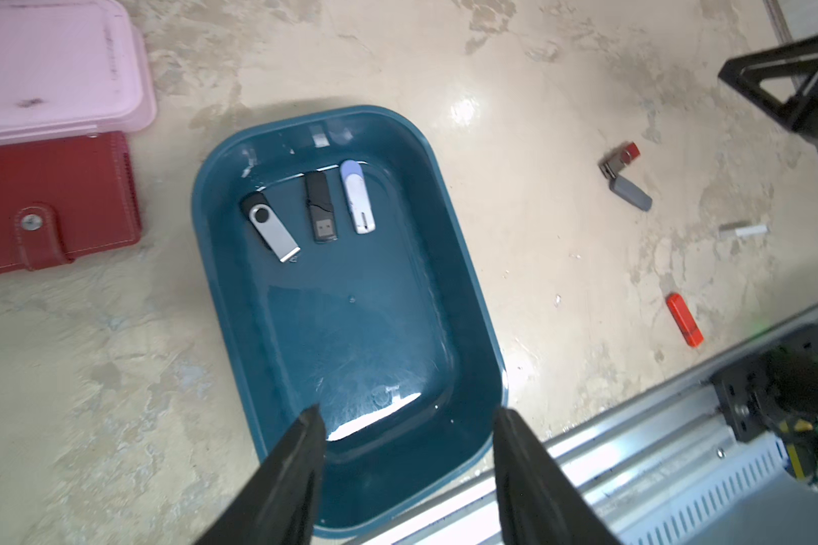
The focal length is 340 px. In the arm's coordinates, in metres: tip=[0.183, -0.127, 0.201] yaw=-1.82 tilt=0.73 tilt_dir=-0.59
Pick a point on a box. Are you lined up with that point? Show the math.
Box: pixel (363, 327)
Going straight down, the gripper lands at: (346, 352)
Offset right in the picture ≈ 0.013 m
Offset up in the picture ≈ 0.018 m
Picture right, in the arm's axes = (cos(yaw), sin(yaw)) = (cos(-1.82), sin(-1.82)) = (-0.247, -0.969)
Picture up, in the arm's axes = (-sin(yaw), cos(yaw)) = (0.969, -0.247)
Move = offset right * picture right + offset up * picture up = 0.013 * (-0.247, -0.969) + 0.018 * (0.969, -0.247) = (0.014, -0.017) m
New position = tip + move = (0.183, -0.127) + (0.014, -0.017) = (0.197, -0.144) m
Length of the move = sqrt(0.014^2 + (-0.017)^2) = 0.022 m
Lined up (within 0.02 m)? 0.022 >= 0.02, so no
